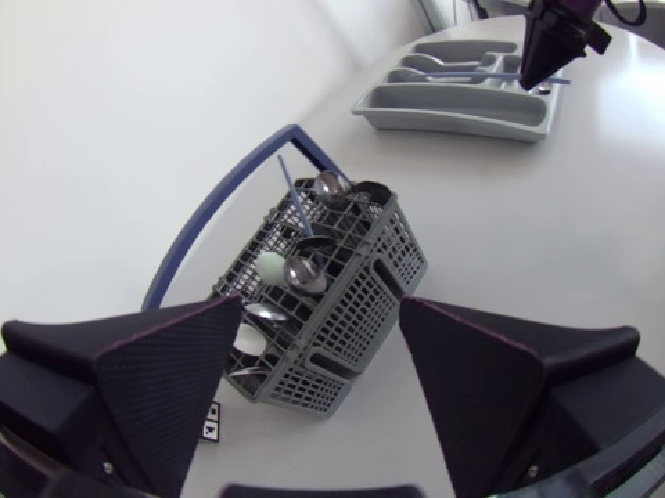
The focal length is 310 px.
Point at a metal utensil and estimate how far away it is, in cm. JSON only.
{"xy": [304, 277], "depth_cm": 23.3}
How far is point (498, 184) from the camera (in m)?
0.354
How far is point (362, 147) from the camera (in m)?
0.570
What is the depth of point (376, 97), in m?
0.575
